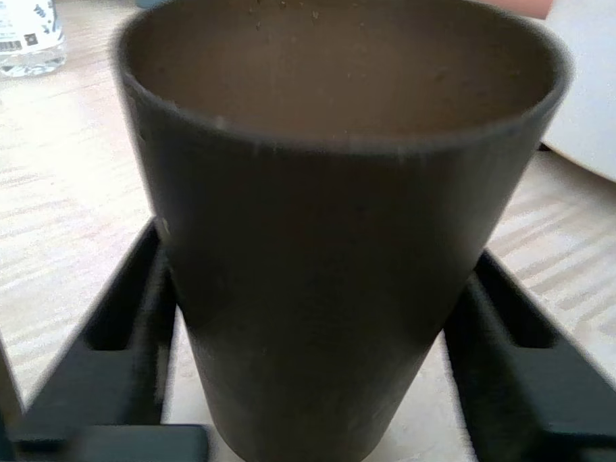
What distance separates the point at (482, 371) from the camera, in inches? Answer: 3.1
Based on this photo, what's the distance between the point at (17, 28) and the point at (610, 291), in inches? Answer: 18.9
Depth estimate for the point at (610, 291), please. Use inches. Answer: 7.8
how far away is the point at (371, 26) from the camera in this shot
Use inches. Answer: 3.9
